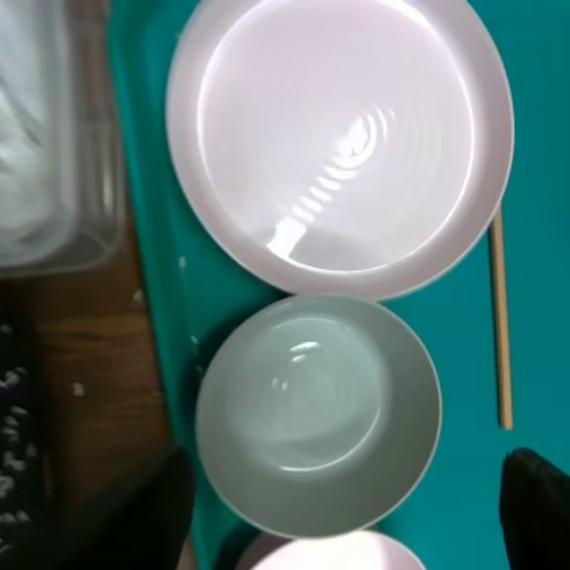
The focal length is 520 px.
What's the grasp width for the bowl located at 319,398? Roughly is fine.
In reality, the bowl located at 319,398 is 0.12 metres wide.
